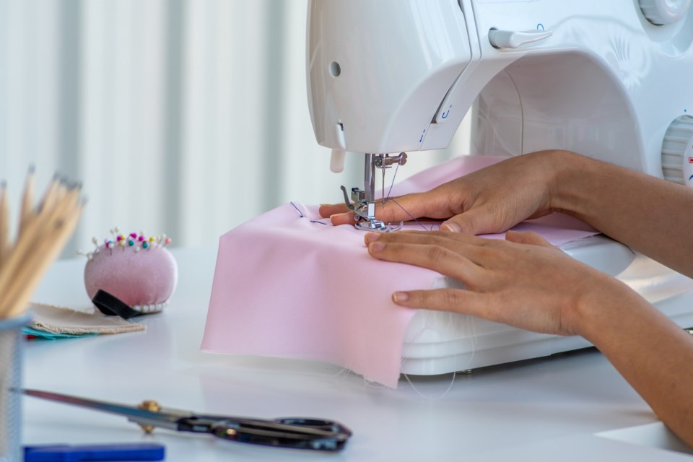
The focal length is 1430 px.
Guess the length of the presser foot. (in cm) Just the number.

3.5

Estimate how far from the lens the presser foot is. (in cm) Just the number.

103.1

